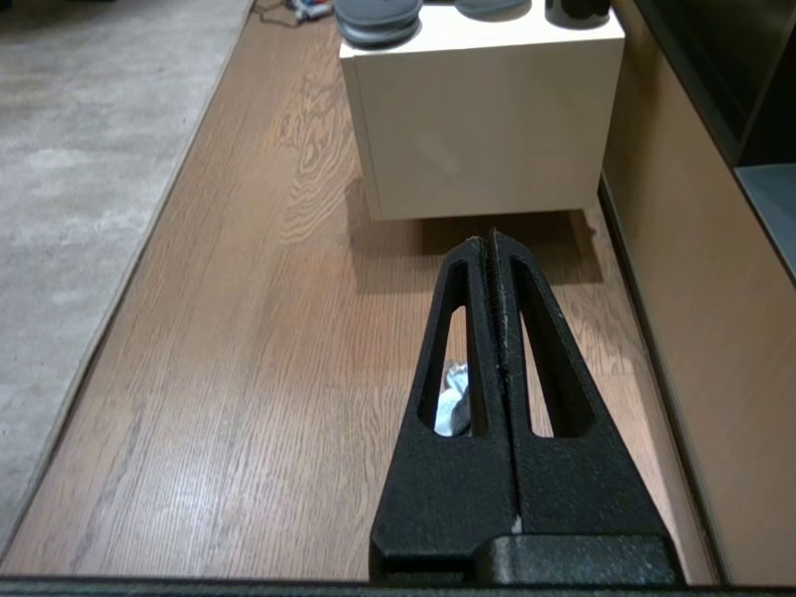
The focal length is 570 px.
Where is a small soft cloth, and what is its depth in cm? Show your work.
Pixel: (378, 2)
Endpoints: (333, 3), (421, 0)
Apparent span = √((421 - 333)² + (3 - 0)²) = 88 px
Actual span ≈ 12.4 cm
Distance from the camera = focal length × actual span / apparent span = 570 × 12.4 / 88 = 80.3 cm
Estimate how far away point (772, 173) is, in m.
0.592
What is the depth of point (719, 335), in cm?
65.1
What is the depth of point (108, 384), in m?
0.919
